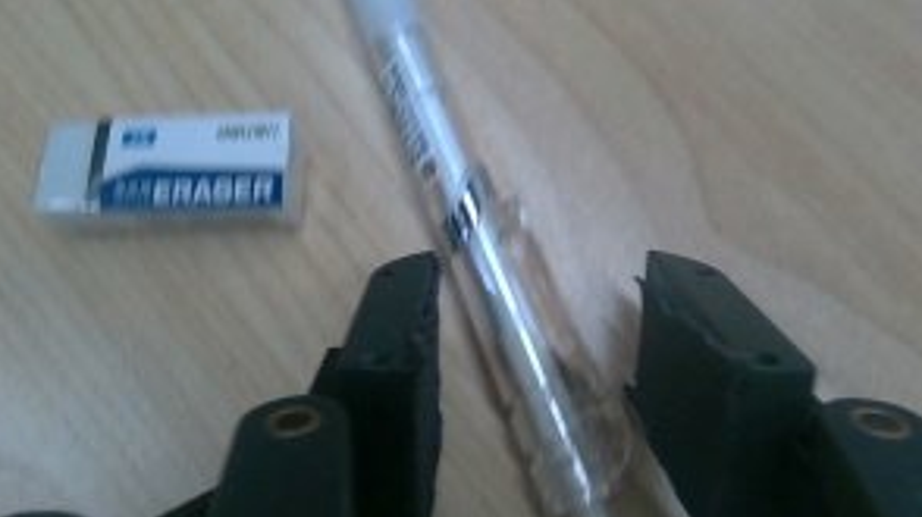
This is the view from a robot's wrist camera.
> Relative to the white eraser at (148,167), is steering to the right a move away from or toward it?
Away from.
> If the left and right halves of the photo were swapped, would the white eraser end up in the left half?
No.
